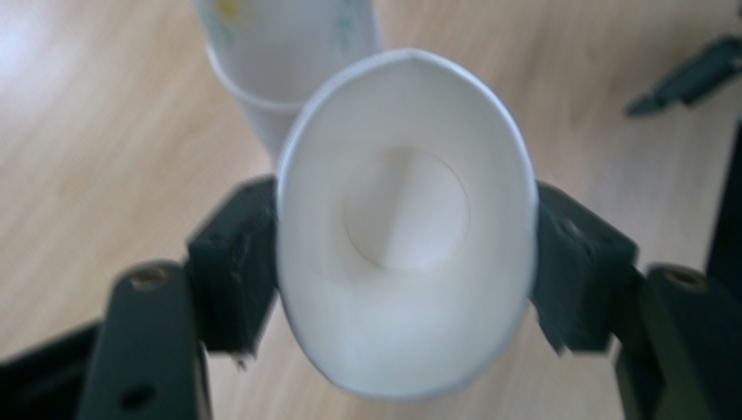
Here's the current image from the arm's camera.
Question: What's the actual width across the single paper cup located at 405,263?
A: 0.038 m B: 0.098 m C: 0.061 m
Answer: C

